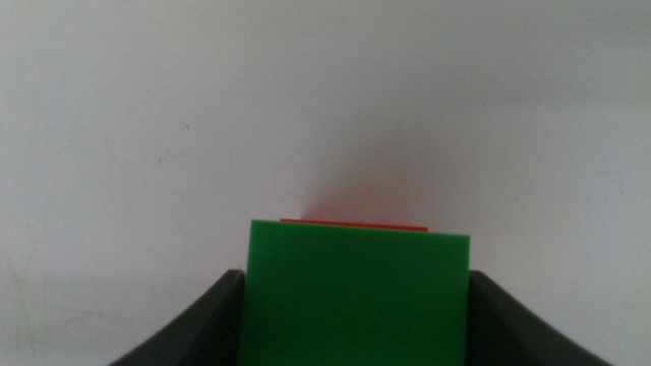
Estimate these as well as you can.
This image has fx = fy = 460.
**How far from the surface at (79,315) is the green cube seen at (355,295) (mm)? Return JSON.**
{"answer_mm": 143}

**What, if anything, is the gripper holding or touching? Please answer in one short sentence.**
The gripper is holding a green block.

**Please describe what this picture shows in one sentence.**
A green block is seen between two dark gripper fingers above a pale, lightly scuffed surface, with a thin red edge visible just behind the block.

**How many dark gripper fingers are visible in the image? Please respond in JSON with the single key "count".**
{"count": 2}

